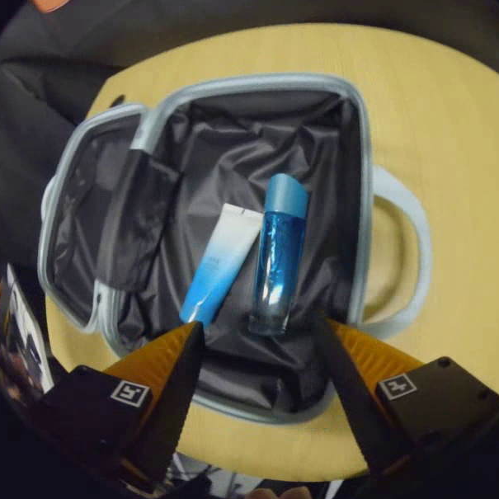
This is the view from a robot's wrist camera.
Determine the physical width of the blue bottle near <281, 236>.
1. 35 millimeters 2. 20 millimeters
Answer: 1
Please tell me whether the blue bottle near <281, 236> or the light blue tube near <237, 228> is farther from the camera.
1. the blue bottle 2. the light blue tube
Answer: 2
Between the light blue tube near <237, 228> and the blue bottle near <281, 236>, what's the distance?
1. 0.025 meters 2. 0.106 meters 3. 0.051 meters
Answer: 3
